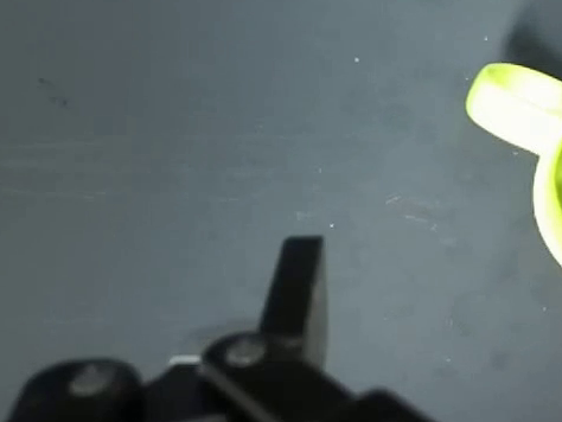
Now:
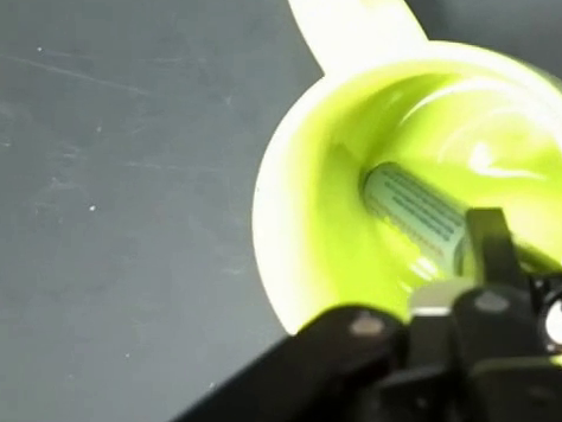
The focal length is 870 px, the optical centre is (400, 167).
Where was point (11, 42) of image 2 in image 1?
[239, 126]
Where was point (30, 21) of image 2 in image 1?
[249, 109]
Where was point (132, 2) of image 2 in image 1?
[321, 76]
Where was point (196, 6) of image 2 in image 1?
[370, 67]
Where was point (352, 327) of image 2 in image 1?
on the gripper
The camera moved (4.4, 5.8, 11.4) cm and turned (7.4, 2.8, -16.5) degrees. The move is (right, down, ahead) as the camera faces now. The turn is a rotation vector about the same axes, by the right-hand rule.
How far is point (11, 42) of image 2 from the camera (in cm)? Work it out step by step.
In image 1: (239, 126)
Lens distortion: small
With the camera's turn undone = (239, 126) rotated by (-7.4, -2.8, 16.5) degrees = (198, 187)
Disparity in x = 198 - 11 = 187 px
Pixels from centre = 198 - 400 = -202 px
Depth = (focal length * move right - pixels from centre * move ahead) / disparity = (870 * 4.4 - (-202) * 11.4) / 187 = (3828 - (-2302.8)) / 187 = 6130.8 / 187 = 32.8 cm
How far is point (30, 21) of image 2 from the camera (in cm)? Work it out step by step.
In image 1: (249, 109)
Lens distortion: small
With the camera's turn undone = (249, 109) rotated by (-7.4, -2.8, 16.5) degrees = (213, 173)
Disparity in x = 213 - 30 = 183 px
Pixels from centre = 213 - 400 = -187 px
Depth = (focal length * move right - pixels from centre * move ahead) / disparity = (870 * 4.4 - (-187) * 11.4) / 183 = (3828 - (-2131.8)) / 183 = 5959.8 / 183 = 32.6 cm
